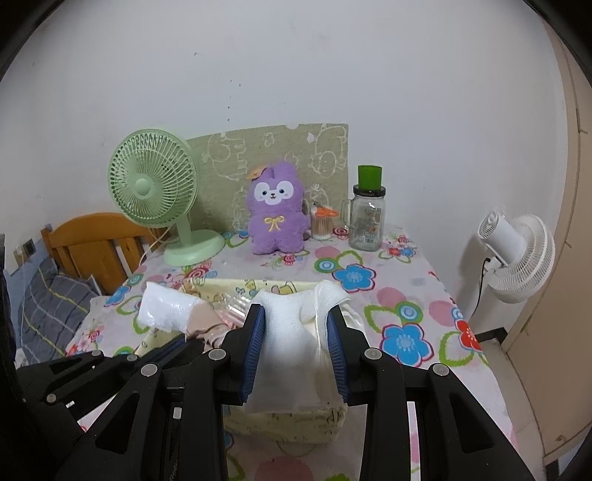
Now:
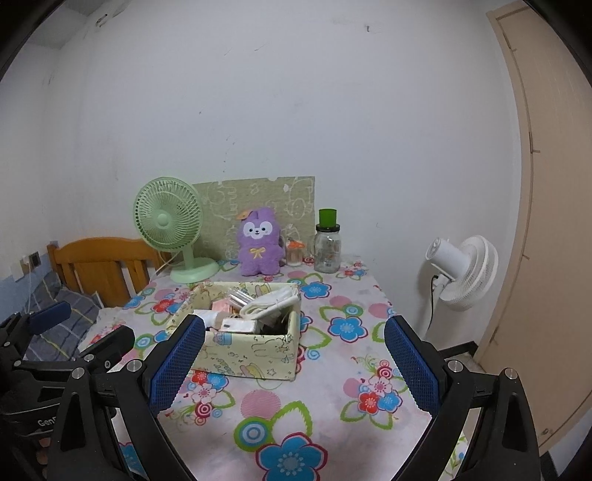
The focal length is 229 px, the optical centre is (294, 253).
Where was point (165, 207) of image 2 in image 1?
[145, 169]
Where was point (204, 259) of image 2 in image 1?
[205, 231]
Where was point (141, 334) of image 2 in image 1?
[121, 346]
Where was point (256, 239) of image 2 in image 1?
[272, 205]
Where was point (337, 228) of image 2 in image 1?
[382, 192]
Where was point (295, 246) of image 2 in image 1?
[325, 214]
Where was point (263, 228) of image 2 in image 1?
[281, 189]
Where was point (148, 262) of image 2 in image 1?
[142, 238]
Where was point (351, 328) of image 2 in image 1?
[411, 343]
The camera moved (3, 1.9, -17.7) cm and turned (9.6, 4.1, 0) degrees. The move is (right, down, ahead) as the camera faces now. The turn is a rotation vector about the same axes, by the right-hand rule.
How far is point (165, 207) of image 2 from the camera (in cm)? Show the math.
In image 1: (145, 169)
Lens distortion: too large to triangulate
Depth by eye ≈ 52.5 cm
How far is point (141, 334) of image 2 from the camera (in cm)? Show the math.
In image 1: (121, 346)
Lens distortion: too large to triangulate
Depth by eye ≈ 40.6 cm
